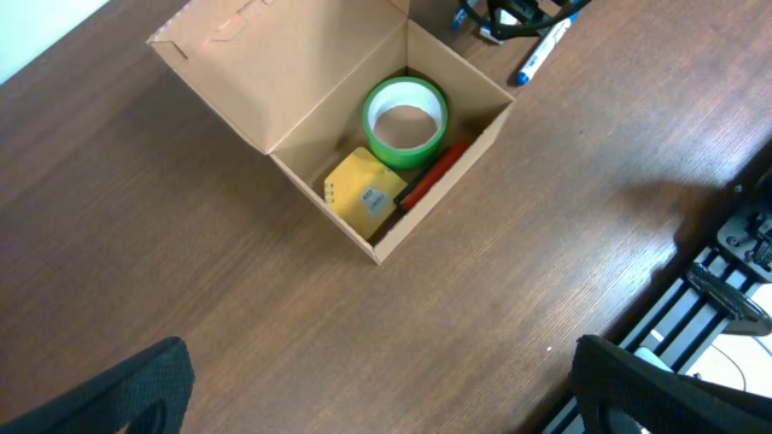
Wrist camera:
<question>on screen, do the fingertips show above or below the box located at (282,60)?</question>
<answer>below</answer>
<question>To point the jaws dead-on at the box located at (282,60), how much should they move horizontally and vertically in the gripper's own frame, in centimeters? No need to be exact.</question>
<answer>left by 10 cm, then up by 4 cm</answer>
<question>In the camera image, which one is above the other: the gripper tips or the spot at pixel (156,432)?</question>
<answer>the gripper tips</answer>
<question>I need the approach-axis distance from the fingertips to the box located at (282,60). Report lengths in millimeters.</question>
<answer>333 mm</answer>
